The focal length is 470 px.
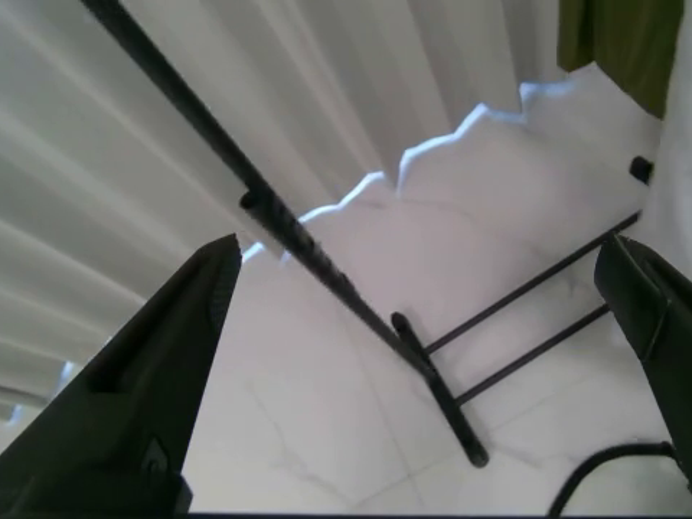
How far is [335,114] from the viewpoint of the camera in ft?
4.111

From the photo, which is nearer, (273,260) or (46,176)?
(46,176)

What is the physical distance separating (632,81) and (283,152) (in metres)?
0.855

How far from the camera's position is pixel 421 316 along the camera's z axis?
1.188 meters

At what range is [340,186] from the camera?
1.455 metres

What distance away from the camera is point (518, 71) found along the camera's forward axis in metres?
1.343

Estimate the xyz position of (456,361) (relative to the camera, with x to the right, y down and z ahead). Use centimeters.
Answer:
(26.3, 24.1, 109.4)

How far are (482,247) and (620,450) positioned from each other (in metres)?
0.563

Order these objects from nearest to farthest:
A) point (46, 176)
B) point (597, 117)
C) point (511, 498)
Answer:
point (511, 498), point (46, 176), point (597, 117)

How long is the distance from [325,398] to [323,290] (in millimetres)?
311

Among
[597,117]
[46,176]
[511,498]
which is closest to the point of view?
[511,498]

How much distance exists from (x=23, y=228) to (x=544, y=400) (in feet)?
4.057

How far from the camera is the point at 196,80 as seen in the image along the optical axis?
3.493 feet

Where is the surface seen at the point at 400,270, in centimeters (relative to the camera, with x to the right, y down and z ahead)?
(15.2, 3.1, 128.4)

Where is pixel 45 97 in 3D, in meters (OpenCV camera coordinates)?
(-0.599, -0.325, 0.978)

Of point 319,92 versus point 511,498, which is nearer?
point 511,498

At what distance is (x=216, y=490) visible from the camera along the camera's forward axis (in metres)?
1.171

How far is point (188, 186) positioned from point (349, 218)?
1.558 feet

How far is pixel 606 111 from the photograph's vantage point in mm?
1273

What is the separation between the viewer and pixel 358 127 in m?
1.282

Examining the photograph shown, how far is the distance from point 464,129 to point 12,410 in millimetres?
1661

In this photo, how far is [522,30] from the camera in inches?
48.84
